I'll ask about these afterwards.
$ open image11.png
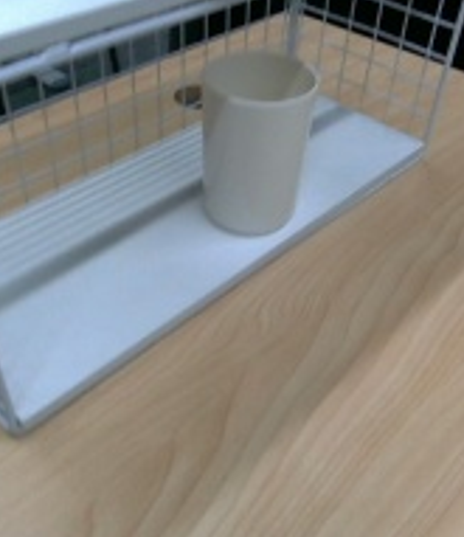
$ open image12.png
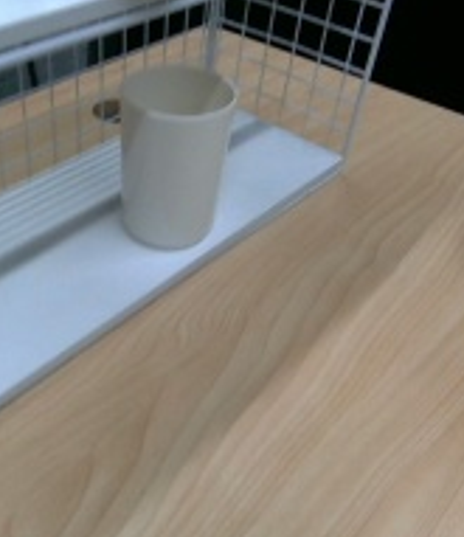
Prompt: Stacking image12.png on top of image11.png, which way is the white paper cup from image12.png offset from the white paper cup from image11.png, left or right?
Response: Left

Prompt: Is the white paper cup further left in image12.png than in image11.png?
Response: Yes

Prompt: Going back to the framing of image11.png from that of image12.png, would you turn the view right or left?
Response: Left

